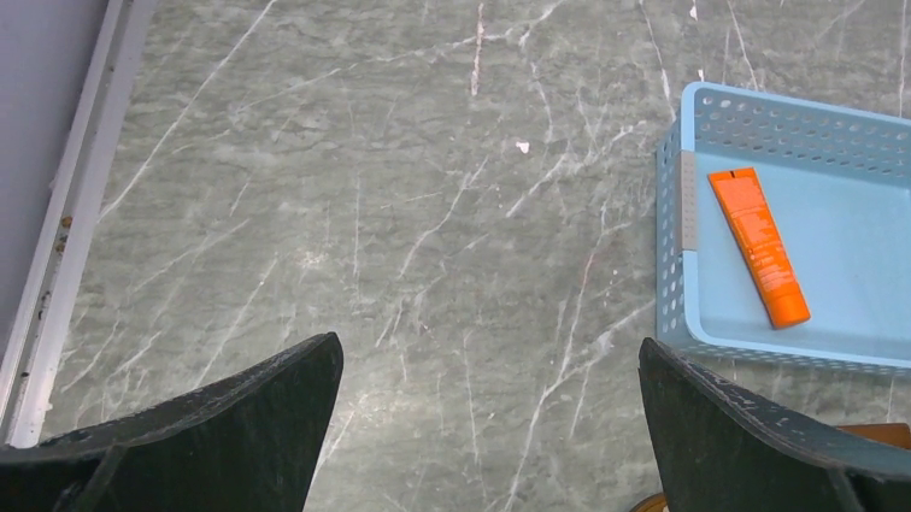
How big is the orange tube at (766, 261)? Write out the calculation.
True span ≈ 14.8 cm
Edges: (730, 171), (791, 324)
Apparent span = √((791 − 730)² + (324 − 171)²) = 165 px
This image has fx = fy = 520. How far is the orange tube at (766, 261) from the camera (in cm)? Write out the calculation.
Distance = focal length × true span / apparent span = 520 × 14.8 / 165 = 46.6 cm
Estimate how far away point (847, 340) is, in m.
0.453
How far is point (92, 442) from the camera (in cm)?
7.3
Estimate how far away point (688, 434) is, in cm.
10.8
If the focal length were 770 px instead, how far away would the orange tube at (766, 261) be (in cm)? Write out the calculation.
Distance = focal length × true span / apparent span = 770 × 14.8 / 165 = 69.1 cm
